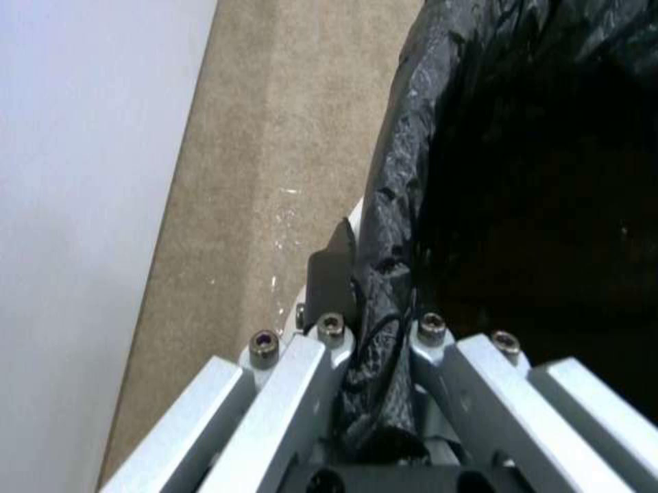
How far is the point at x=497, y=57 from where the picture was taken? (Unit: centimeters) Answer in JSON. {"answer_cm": 14.5}
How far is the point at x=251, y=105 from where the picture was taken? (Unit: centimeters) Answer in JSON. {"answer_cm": 65.2}
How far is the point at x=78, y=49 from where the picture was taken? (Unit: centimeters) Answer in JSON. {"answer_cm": 33.8}
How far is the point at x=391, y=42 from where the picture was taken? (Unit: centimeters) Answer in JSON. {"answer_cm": 74.5}
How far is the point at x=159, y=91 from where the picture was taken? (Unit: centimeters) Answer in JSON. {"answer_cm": 50.4}
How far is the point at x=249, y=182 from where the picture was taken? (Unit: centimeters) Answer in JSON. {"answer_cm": 57.6}
